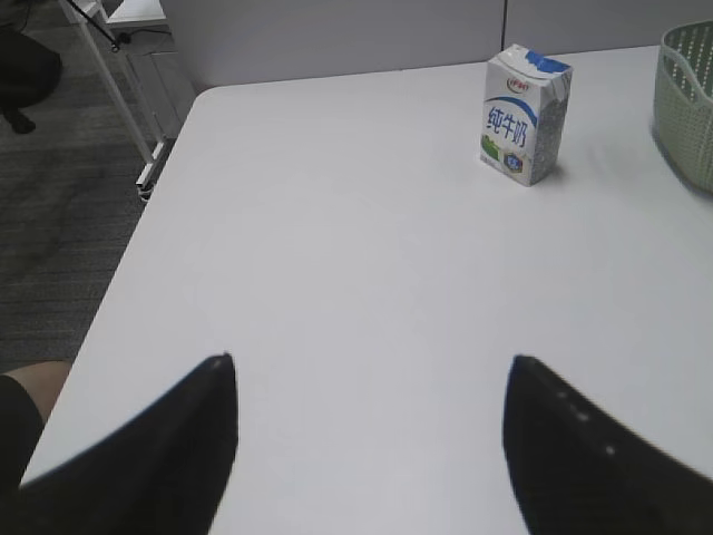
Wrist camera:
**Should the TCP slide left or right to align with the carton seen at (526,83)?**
Confirmed: right.

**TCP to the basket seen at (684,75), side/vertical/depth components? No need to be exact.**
Roughly 10 inches right, 2 inches up and 14 inches forward.

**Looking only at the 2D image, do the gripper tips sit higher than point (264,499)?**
Yes.

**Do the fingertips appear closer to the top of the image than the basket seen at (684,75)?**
No.

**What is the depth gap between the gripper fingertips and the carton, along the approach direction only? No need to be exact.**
13 inches along the approach axis.

